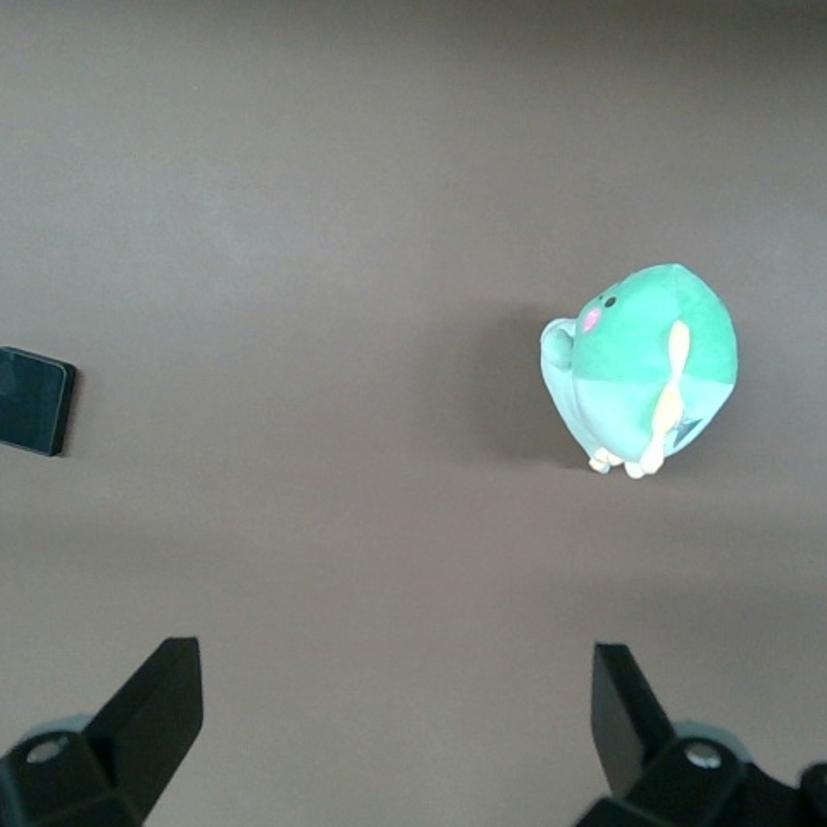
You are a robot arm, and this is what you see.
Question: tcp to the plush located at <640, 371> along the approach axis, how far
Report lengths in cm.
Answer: Close to 24.4 cm.

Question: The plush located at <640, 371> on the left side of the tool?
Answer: nope

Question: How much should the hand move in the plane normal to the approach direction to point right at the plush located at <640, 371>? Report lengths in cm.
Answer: It's 12.9 cm to the right and 5.9 cm up in the gripper's frame.

